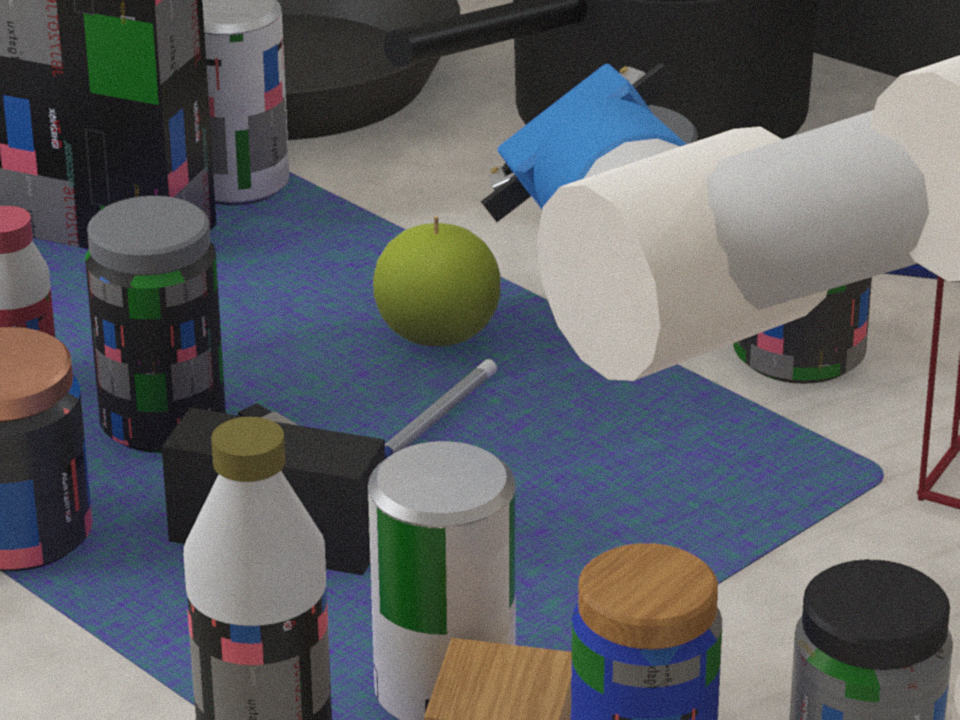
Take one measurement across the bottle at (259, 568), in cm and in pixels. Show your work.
Real size ≈ 5.9 cm
Edge pixels: (185, 572), (325, 566)
Size in pixels = √((325 - 185)² + (572 - 566)²) = 140 px
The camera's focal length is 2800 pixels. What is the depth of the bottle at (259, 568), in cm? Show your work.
Depth = focal length × real size / size in pixels = 2800 × 5.9 / 140 = 118.0 cm
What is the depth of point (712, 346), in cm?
124.0
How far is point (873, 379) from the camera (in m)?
1.557
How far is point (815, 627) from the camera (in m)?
1.122
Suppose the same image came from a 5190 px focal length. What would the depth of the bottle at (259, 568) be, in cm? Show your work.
Depth = focal length × real size / size in pixels = 5190 × 5.9 / 140 = 218.7 cm
